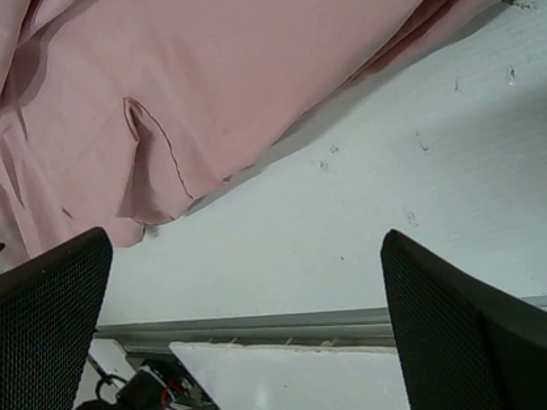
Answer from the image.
Q: how far point x=213, y=101 from point x=219, y=163
Use cm. A rough figure will do. Write numbers in words.
A: Three centimetres.
Q: how far point x=74, y=313 from point x=408, y=263
Use cm. A rough figure will do. Write numbers in words.
A: Eight centimetres.
Q: how far point x=354, y=316 from point x=441, y=29
Use cm. A rough figure will do. Write numbers in words.
A: Twenty-two centimetres.
